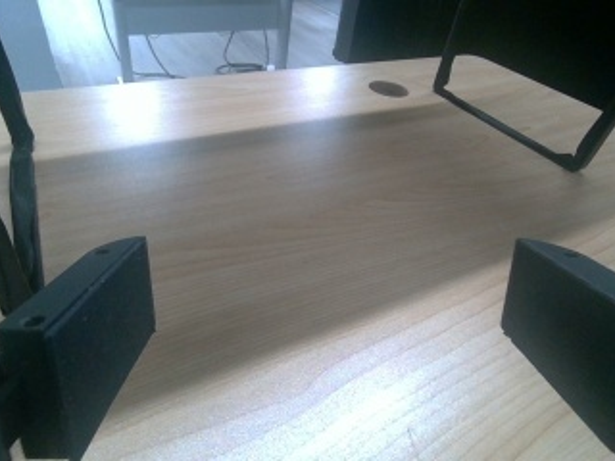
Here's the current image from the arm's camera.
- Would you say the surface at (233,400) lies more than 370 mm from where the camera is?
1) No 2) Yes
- 1
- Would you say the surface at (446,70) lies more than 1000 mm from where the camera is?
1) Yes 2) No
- 2
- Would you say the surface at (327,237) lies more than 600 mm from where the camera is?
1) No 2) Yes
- 1
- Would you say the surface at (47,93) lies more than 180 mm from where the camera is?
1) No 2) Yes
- 2
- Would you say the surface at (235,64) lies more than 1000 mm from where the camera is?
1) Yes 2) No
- 1
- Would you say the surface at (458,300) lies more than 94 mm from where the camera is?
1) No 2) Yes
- 2
